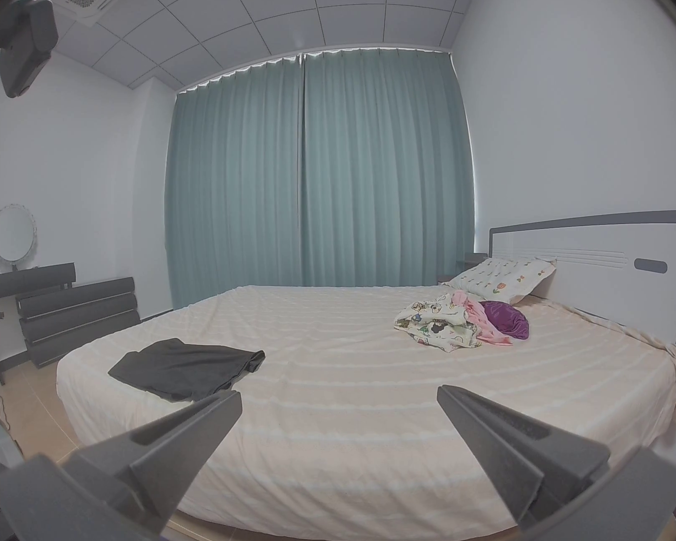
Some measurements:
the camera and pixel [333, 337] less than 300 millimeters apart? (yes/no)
No.
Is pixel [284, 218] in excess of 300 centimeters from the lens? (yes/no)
No.
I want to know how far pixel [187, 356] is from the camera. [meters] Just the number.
0.461
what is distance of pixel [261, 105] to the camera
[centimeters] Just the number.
190.6
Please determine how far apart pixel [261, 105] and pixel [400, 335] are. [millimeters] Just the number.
2528
